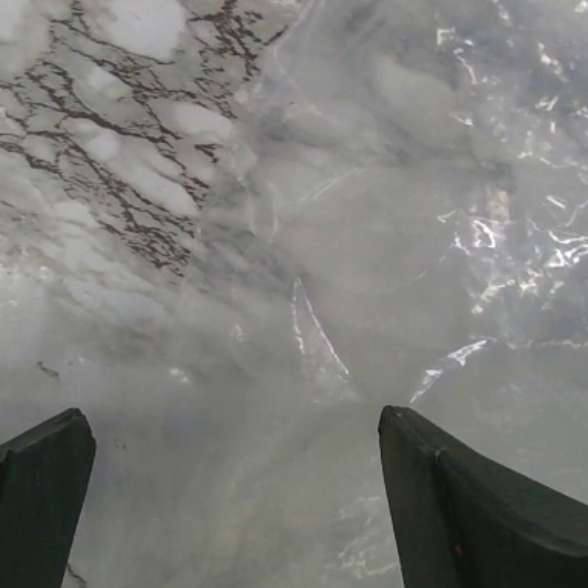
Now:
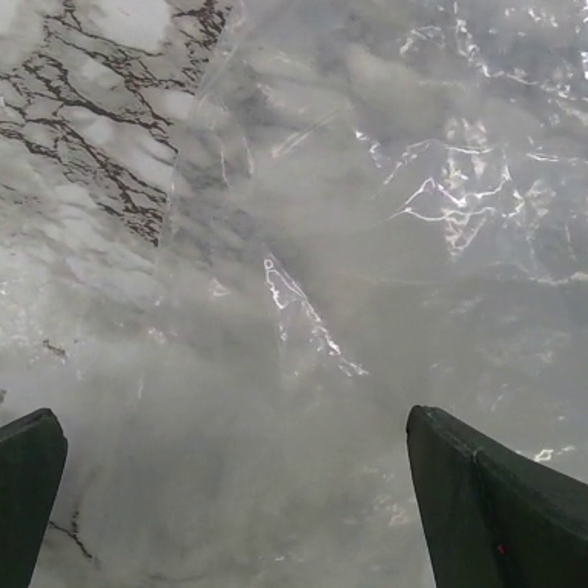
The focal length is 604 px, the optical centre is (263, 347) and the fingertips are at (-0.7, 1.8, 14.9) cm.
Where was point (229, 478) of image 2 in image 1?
[221, 505]
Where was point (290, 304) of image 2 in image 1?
[306, 344]
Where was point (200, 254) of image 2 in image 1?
[217, 285]
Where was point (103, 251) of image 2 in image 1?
[102, 271]
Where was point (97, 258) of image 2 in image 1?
[95, 279]
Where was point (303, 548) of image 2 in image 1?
[289, 577]
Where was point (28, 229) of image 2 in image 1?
[25, 247]
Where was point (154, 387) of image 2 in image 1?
[151, 413]
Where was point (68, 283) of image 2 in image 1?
[64, 304]
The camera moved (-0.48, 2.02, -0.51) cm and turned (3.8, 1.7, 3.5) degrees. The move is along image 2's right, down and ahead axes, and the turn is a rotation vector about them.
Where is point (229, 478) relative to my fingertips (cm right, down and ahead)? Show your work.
In image 1: (221, 505)
Lens distortion: small
Without the rotation = (221, 505) rotated by (-3.8, -1.7, -3.5) degrees = (213, 552)
Parallax in y = 552 - 478 = 74 px
Pixels from centre = 552 - 347 = 205 px
Depth = (focal length * move down - pixels from centre * move ahead) / parallax = (604 * 2.02 - 205 * (-0.51)) / 74 = (1220.08 - (-104.55)) / 74 = 1324.63 / 74 = 17.9 cm
Right of the camera = (x - centre x) * depth / focal length = (229 - 263) * 17.9 / 604 = -1.0 cm
Down from the camera = (y - centre y) * depth / focal length = (478 - 347) * 17.9 / 604 = 3.9 cm
Offset = (right, down, depth) - fingertips = (-1.0, 3.9, 17.9) - (-0.7, 1.8, 14.9) = (-0.3, 2.1, 3.0) cm
If I closed now, would that point be between the fingertips? no
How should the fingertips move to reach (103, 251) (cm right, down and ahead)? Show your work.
In image 1: (102, 271)
Lens distortion: small
Without the rotation = (102, 271) rotated by (-3.8, -1.7, -3.5) degrees = (80, 321)
Parallax in y = 321 - 251 = 70 px
Pixels from centre = 321 - 347 = -26 px
Depth = (focal length * move down - pixels from centre * move ahead) / parallax = (604 * 2.02 - (-26) * (-0.51)) / 70 = (1220.08 - 13.26) / 70 = 1206.82 / 70 = 17.2 cm
Right of the camera = (x - centre x) * depth / focal length = (103 - 263) * 17.2 / 604 = -4.6 cm
Down from the camera = (y - centre y) * depth / focal length = (251 - 347) * 17.2 / 604 = -2.7 cm
Offset = (right, down, depth) - fingertips = (-4.6, -2.7, 17.2) - (-0.7, 1.8, 14.9) = (-3.9, -4.5, 2.3) cm
If I closed now, would that point be between the fingertips? no
